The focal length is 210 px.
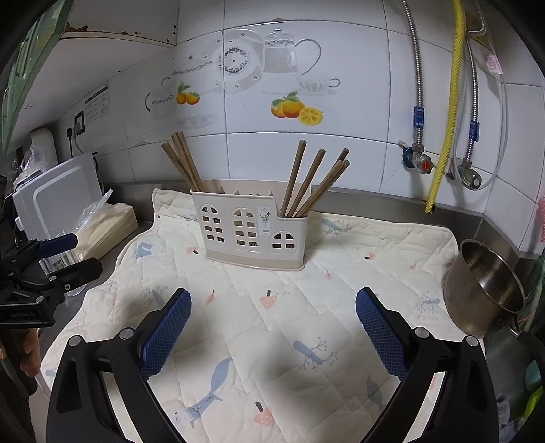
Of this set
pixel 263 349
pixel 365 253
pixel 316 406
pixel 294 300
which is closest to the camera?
pixel 316 406

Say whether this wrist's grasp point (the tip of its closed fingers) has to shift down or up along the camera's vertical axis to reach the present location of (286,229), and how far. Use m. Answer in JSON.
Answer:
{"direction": "up", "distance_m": 0.040}

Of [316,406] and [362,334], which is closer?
[316,406]

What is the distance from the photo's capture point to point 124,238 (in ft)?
1.57

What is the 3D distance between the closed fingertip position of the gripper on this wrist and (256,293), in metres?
0.21

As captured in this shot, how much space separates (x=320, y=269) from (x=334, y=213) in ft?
0.40

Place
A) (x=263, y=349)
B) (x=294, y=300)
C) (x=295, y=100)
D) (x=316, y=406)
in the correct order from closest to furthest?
1. (x=316, y=406)
2. (x=263, y=349)
3. (x=294, y=300)
4. (x=295, y=100)

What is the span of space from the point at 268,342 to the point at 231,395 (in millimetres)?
89

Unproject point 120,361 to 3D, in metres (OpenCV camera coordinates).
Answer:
(-0.054, 0.046, 0.049)

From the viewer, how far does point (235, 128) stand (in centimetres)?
39.7

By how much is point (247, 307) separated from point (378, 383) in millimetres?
217

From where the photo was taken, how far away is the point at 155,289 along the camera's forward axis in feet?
1.06

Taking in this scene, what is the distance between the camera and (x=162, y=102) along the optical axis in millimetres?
388

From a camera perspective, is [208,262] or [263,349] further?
[208,262]

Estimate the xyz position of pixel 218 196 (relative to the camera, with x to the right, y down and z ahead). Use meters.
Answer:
(-0.081, -0.055, 0.312)

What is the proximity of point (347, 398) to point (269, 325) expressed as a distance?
147 millimetres

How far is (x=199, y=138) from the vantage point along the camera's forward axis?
423mm

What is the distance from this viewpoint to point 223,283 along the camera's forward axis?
0.34 meters

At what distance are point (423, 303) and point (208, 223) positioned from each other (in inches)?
15.79

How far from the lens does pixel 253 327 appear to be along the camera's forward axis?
270 millimetres

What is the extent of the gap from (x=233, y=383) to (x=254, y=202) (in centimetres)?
24.8

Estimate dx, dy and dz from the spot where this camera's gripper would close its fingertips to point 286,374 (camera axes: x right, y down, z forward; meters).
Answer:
(0.016, 0.134, 0.079)

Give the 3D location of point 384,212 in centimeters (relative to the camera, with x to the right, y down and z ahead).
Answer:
(23.1, -4.1, 38.8)

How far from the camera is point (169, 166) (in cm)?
47.9

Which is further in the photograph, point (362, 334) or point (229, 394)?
point (362, 334)

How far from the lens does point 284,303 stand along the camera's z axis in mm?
306

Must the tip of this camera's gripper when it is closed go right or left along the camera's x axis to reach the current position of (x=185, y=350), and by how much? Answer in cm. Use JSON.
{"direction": "left", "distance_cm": 11.6}
